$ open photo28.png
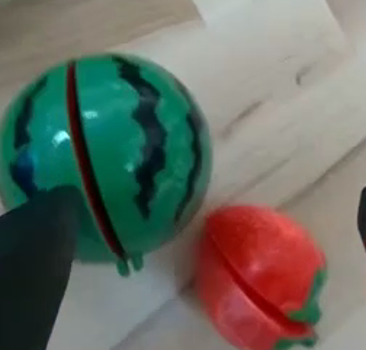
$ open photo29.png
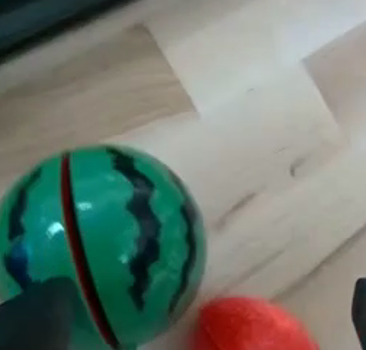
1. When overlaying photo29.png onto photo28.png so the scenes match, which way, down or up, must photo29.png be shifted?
Up.
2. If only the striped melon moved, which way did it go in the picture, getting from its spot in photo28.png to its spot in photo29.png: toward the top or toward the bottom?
Toward the bottom.
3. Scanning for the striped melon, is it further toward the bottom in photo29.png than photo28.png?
Yes.
